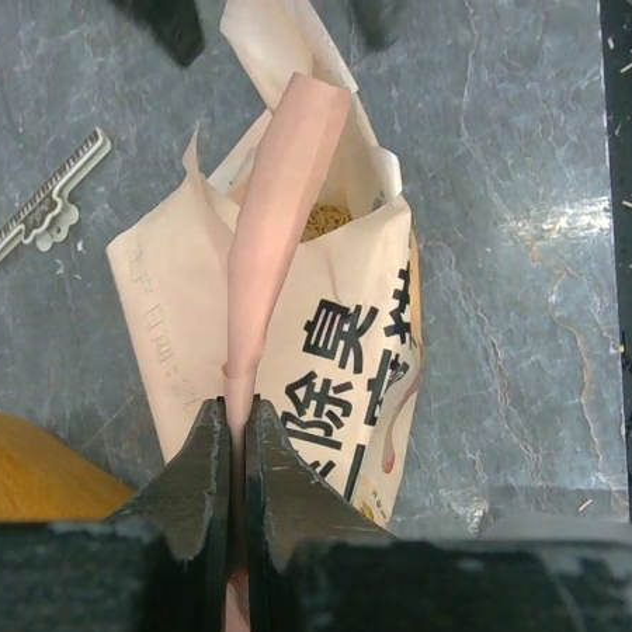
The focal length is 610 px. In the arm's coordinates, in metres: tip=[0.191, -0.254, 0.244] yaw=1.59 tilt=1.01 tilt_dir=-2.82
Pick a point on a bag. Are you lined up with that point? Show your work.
Bag: at (340, 368)
Going straight down, the gripper lands at: (287, 408)
Error right in the picture ≈ 0.013 m
Error up in the picture ≈ 0.012 m
Picture right, in the arm's axes = (cos(yaw), sin(yaw)) = (cos(1.59), sin(1.59)) = (-0.019, 1.000)
Picture up, in the arm's axes = (-sin(yaw), cos(yaw)) = (-1.000, -0.019)
Move = error right × picture right + error up × picture up = 0.013 × (-0.019, 1.000) + 0.012 × (-1.000, -0.019) = (-0.012, 0.013) m
New position = tip + move = (0.191, -0.254) + (-0.012, 0.013) = (0.179, -0.241) m
Length of the move = √((-0.012)² + 0.013²) = 0.018 m
Lined up (within 0.02 m)? 0.018 < 0.02, so yes
